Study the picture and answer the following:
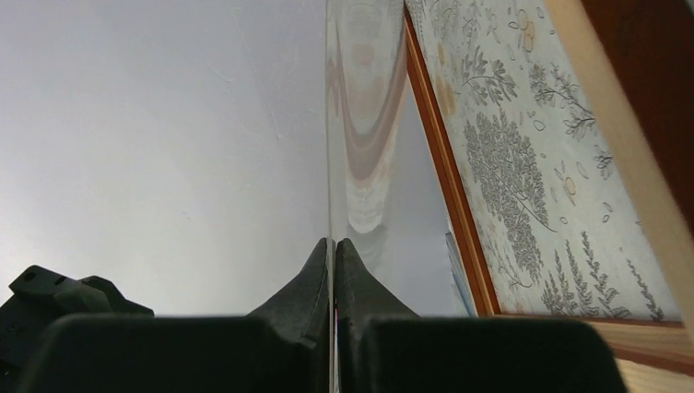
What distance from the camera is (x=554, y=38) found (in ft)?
0.478

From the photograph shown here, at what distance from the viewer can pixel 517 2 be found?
169 mm

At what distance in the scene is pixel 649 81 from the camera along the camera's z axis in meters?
0.084

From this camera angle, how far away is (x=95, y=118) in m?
0.581

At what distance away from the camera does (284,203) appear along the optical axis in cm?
64.0

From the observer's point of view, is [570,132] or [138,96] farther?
[138,96]

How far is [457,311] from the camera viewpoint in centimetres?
72.7

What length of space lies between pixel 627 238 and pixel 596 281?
37 mm

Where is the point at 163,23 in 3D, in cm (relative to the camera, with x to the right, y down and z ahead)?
(-24.6, -23.2, 52.6)

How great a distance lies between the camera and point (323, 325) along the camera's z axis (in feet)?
0.236

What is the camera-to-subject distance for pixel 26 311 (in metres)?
0.271

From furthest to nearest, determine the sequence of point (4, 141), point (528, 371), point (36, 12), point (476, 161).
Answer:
point (4, 141)
point (36, 12)
point (476, 161)
point (528, 371)

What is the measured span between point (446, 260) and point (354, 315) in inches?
25.20

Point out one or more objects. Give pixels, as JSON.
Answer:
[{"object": "clear sheet", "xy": [333, 111]}]

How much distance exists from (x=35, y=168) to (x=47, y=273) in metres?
0.447

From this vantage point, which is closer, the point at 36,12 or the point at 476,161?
the point at 476,161

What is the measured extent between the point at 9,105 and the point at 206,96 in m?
0.299

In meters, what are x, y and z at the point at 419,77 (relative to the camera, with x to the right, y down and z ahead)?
(0.081, -0.133, 0.449)
